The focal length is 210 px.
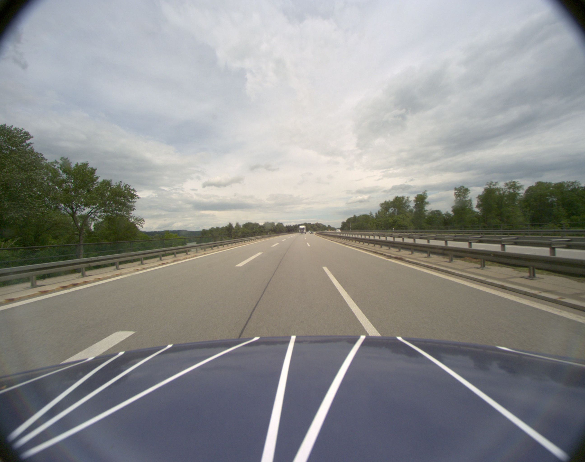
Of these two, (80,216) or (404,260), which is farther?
(80,216)

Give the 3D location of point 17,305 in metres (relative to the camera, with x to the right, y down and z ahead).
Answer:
(-6.50, 1.69, 4.83)

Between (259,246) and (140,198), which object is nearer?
(259,246)

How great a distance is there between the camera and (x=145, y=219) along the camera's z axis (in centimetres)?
5875

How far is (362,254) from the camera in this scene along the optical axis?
1327cm

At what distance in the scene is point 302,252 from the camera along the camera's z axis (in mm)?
15634

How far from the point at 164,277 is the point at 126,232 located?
6656 centimetres

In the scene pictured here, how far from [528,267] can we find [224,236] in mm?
22438

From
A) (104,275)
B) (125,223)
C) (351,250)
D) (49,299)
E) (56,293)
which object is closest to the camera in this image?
(49,299)

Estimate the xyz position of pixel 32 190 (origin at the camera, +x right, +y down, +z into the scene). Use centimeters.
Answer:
(-3805, -629, 2993)

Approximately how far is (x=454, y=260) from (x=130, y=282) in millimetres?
11847

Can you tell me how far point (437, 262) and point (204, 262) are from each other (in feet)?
37.3

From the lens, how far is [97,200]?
46079 millimetres

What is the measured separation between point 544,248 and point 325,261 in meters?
7.40

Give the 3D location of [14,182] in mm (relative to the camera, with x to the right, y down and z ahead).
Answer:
(-37934, -6933, 27947)

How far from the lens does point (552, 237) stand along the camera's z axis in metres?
17.1

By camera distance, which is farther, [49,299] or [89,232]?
[89,232]

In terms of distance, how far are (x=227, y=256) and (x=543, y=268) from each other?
13.8m

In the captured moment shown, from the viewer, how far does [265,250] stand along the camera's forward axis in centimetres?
1722

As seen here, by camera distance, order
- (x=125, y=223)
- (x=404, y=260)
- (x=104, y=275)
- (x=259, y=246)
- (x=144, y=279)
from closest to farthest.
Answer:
(x=144, y=279) → (x=104, y=275) → (x=404, y=260) → (x=259, y=246) → (x=125, y=223)

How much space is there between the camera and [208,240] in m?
19.0

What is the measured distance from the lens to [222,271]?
28.6 feet

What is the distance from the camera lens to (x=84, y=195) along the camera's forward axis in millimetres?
40590
